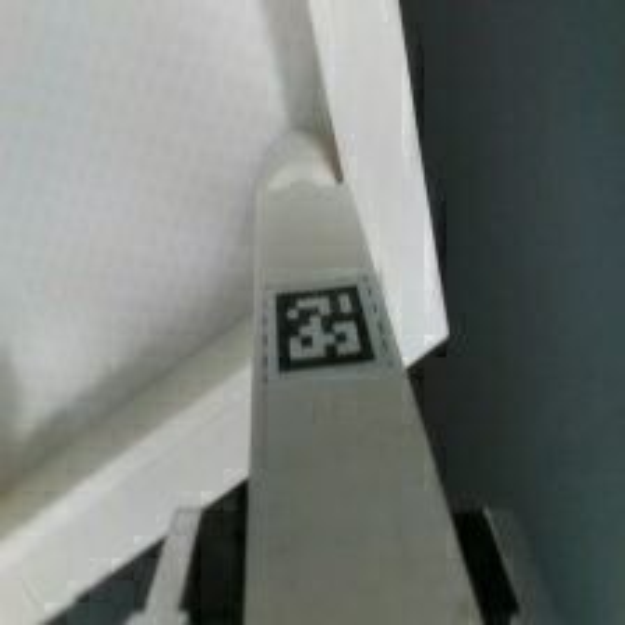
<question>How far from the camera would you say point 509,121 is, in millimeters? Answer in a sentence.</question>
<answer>From where the picture was taken, point 509,121 is about 185 millimeters away.</answer>
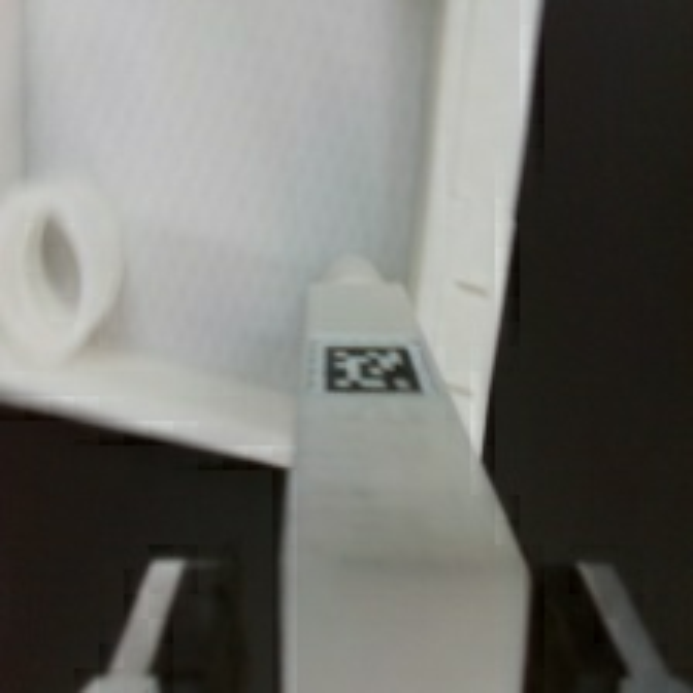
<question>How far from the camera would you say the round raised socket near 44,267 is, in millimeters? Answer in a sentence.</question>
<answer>From where the picture was taken, the round raised socket near 44,267 is about 179 millimeters away.</answer>
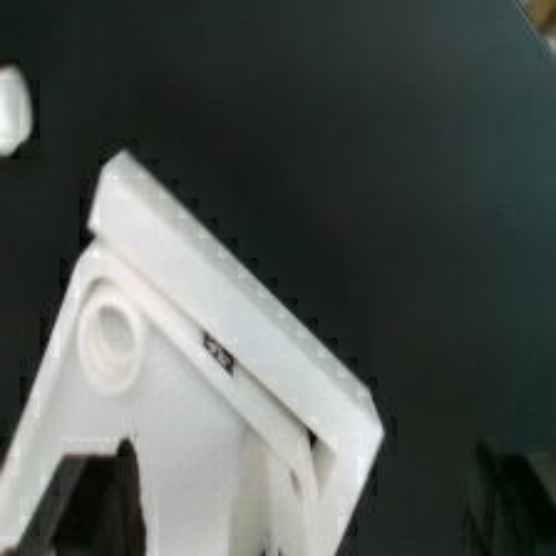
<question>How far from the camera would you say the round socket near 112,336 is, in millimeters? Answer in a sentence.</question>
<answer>From where the picture was taken, the round socket near 112,336 is about 228 millimeters away.</answer>
